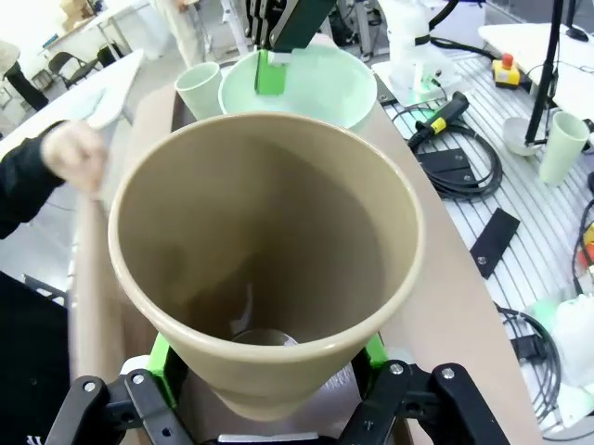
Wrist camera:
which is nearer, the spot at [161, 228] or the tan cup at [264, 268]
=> The spot at [161, 228].
